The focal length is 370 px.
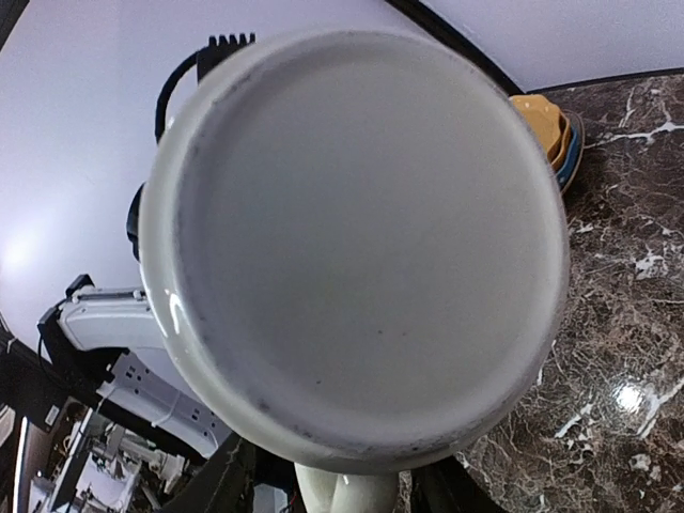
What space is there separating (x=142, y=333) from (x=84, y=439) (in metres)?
0.723

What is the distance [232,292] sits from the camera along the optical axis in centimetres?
5.9

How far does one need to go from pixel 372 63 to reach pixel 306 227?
0.035m

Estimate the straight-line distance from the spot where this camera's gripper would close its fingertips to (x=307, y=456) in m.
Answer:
0.041

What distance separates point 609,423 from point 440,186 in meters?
0.260

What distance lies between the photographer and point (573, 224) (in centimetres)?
33.2

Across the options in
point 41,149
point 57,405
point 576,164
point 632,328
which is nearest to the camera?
point 632,328

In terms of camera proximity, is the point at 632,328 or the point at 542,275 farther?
the point at 632,328

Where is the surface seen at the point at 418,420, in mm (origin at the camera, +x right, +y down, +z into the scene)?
(16, 29, 60)

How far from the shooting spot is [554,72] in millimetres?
472

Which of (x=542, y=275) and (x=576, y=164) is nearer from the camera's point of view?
(x=542, y=275)

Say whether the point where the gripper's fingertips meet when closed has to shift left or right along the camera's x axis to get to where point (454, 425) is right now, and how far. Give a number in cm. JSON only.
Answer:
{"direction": "right", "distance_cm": 2.2}

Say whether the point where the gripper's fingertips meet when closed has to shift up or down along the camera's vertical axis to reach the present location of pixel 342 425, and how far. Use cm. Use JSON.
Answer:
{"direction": "up", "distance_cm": 2.3}

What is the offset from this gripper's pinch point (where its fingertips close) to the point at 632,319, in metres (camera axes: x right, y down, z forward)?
(0.240, -0.002, 0.128)

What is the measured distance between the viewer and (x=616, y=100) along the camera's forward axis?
33.3cm

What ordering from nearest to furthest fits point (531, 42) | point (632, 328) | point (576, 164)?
point (632, 328), point (576, 164), point (531, 42)

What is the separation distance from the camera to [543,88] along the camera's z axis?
1.728 ft

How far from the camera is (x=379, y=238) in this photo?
66 mm

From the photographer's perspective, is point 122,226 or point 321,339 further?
point 122,226

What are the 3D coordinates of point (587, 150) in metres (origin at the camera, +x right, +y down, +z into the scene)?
(0.308, -0.129, 0.355)

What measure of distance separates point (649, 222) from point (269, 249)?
34.5 cm

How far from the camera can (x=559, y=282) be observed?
67 mm

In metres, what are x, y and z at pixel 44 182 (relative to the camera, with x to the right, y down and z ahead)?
(-0.543, -0.141, 0.535)

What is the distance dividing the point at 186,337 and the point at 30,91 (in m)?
0.773

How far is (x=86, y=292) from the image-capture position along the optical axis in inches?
13.85

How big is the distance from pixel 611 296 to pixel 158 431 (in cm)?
83.1

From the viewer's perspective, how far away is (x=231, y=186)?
61 mm
